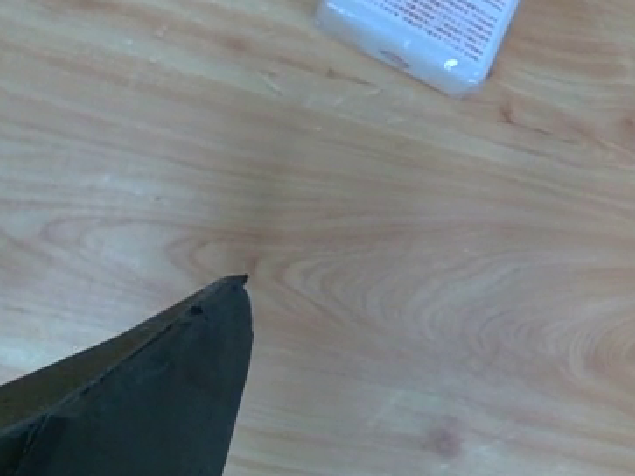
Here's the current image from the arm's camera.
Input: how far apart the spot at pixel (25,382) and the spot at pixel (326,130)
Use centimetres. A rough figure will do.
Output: 22 centimetres
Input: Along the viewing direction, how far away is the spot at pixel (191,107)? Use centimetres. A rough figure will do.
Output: 30 centimetres
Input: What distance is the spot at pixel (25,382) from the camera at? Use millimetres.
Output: 99 millimetres
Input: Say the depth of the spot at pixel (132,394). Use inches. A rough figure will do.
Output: 4 inches
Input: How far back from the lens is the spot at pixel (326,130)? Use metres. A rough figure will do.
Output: 0.31 metres
